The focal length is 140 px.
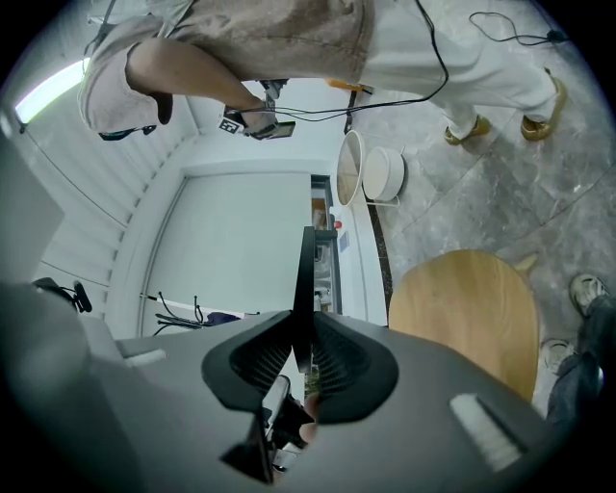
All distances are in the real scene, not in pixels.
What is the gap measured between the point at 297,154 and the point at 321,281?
1.587 meters

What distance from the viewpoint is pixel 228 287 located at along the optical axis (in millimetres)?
1238

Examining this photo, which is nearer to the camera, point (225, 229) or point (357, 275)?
point (357, 275)

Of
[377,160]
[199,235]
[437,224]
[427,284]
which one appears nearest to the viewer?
[427,284]

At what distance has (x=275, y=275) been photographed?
1310 mm

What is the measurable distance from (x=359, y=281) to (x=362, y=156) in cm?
91.6

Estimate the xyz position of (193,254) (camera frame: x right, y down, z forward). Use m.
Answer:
(-1.175, 0.106, 1.334)

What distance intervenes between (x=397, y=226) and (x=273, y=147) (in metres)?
1.798

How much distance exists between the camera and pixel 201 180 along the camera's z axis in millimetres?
1758

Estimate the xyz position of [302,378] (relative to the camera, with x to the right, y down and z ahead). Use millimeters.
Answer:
(-16, 1133, 976)

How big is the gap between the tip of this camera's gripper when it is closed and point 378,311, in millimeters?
1202

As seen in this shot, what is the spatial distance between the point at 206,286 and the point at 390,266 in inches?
67.35

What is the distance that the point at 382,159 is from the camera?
37.24 inches

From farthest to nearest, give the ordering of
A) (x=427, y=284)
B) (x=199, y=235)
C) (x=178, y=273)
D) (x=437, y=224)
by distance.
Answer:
(x=199, y=235)
(x=178, y=273)
(x=437, y=224)
(x=427, y=284)

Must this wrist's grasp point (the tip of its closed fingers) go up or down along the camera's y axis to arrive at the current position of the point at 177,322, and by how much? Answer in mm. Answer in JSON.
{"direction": "down", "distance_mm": 419}

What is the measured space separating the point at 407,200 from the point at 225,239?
5.590 ft

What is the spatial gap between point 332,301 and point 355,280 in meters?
0.414

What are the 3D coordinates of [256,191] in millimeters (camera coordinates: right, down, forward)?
(-591, -659, 1687)

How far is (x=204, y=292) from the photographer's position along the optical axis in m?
1.200

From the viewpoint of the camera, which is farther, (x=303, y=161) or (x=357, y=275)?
(x=303, y=161)

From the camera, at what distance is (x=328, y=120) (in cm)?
198.7

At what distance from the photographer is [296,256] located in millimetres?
1391

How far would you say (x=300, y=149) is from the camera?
175.4cm

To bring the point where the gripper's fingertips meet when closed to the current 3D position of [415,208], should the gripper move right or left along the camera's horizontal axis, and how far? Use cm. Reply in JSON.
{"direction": "right", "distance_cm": 80.0}

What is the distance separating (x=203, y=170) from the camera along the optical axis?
172.5 cm

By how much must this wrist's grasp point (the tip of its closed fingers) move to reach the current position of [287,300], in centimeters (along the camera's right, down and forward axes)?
(-14.5, 44.1, 112.4)

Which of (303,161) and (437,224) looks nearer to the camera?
(437,224)
